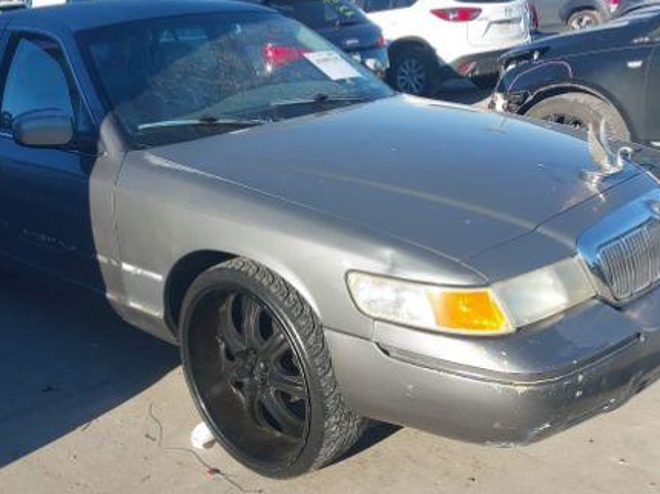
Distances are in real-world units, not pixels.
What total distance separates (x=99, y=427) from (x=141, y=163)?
3.64ft

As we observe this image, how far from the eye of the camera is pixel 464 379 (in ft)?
8.02

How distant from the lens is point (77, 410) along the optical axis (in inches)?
142

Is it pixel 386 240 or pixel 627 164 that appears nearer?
pixel 386 240

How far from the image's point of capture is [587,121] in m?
5.81

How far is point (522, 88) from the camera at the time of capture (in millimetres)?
6072

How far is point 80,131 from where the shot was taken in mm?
3490

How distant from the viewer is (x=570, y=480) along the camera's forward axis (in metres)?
2.99

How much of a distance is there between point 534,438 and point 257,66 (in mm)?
2151

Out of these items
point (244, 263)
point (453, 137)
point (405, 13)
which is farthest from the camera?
point (405, 13)

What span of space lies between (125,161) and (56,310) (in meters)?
1.78

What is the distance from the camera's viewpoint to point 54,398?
3.74 m

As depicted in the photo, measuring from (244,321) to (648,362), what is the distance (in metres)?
1.32

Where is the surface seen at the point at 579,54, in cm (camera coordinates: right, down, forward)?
(166, -128, 590)

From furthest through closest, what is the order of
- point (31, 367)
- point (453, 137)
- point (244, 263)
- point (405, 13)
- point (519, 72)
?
point (405, 13)
point (519, 72)
point (31, 367)
point (453, 137)
point (244, 263)

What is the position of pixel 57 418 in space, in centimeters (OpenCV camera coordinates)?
(-116, 73, 357)

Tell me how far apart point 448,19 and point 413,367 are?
889 centimetres

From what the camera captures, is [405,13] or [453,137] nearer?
[453,137]

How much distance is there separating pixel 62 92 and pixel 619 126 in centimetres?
365

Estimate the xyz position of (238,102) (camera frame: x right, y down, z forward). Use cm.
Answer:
(-39, -62, 368)

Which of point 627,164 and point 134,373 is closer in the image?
point 627,164

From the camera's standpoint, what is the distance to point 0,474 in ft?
10.4

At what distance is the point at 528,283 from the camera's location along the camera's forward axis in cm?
253
